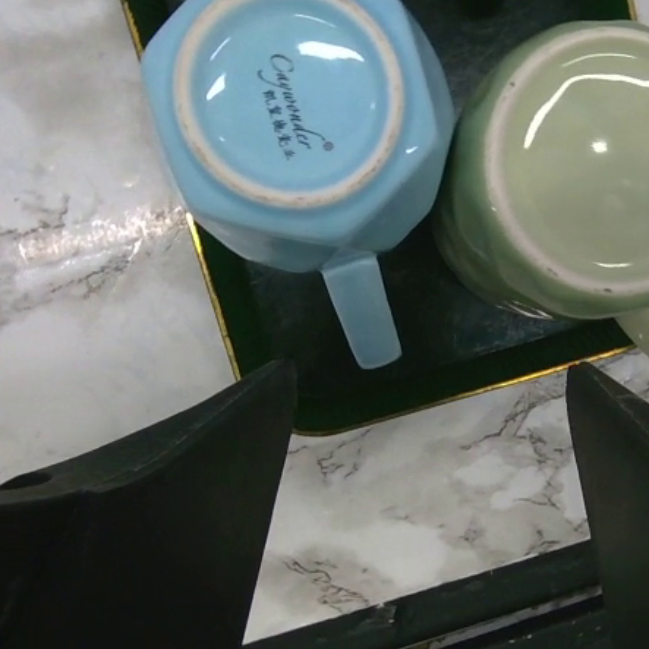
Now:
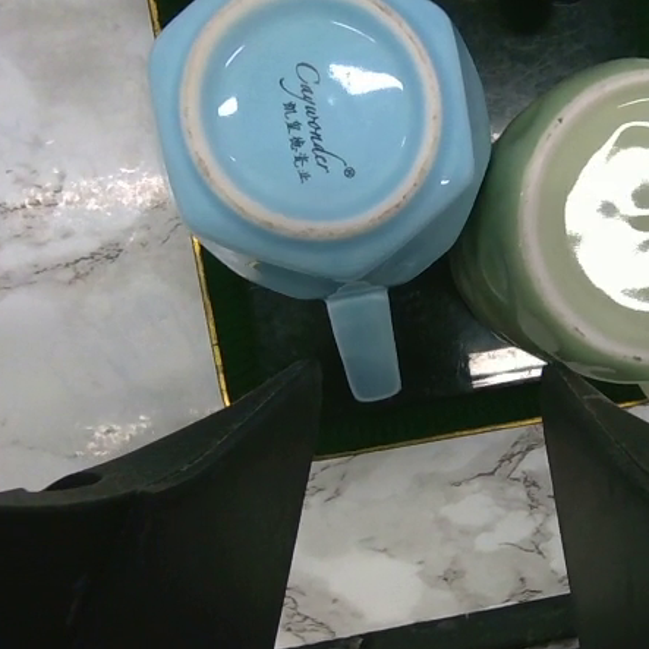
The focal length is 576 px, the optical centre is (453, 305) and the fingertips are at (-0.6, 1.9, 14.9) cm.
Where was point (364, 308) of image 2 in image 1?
[357, 274]
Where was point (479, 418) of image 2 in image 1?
[480, 379]
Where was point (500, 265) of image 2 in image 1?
[476, 224]
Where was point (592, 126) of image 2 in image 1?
[541, 85]
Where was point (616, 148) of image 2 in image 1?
[564, 102]
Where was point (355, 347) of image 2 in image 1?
[353, 313]
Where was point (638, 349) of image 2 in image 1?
[607, 282]
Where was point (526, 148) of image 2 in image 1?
[485, 113]
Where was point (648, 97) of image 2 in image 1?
[589, 54]
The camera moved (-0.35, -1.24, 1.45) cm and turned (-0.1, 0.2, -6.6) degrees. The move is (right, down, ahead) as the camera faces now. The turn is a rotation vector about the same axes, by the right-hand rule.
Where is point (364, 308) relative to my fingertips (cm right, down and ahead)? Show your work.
Match in image 1: (357, 274)
Lens distortion: small
Corrected for the turn = (357, 274) rotated by (0.1, -0.2, 6.6) degrees = (359, 262)
Disparity in y = 262 − 308 = -46 px
Pixels from centre = 262 − 305 = -43 px
Depth = (focal length × move down − pixels from centre × move ahead) / disparity = (576 × (-1.24) − (-43) × 1.45) / (-46) = (-714.24 − (-62.35)) / (-46) = -651.89 / (-46) = 14.2 cm
Right of the camera = (x − centre x) × depth / focal length = (364 − 453) × 14.2 / 576 = -2.2 cm
Down from the camera = (y − centre y) × depth / focal length = (308 − 305) × 14.2 / 576 = 0.1 cm
From the fingertips = (right, down, depth) − fingertips = (-2.2, 0.1, 14.2) − (-0.6, 1.9, 14.9) = (-1.6, -1.8, -0.7) cm
Between the fingers? maybe
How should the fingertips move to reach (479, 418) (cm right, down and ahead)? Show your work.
Match in image 1: (480, 379)
Lens distortion: small
Corrected for the turn = (480, 379) rotated by (0.1, -0.2, 6.6) degrees = (469, 380)
Disparity in y = 380 − 418 = -38 px
Pixels from centre = 380 − 305 = 75 px
Depth = (focal length × move down − pixels from centre × move ahead) / disparity = (576 × (-1.24) − 75 × 1.45) / (-38) = (-714.24 − 108.75) / (-38) = -822.99 / (-38) = 21.7 cm
Right of the camera = (x − centre x) × depth / focal length = (479 − 453) × 21.7 / 576 = 1.0 cm
Down from the camera = (y − centre y) × depth / focal length = (418 − 305) × 21.7 / 576 = 4.3 cm
From the fingertips = (right, down, depth) − fingertips = (1.0, 4.3, 21.7) − (-0.6, 1.9, 14.9) = (1.6, 2.4, 6.8) cm
Between the fingers? no
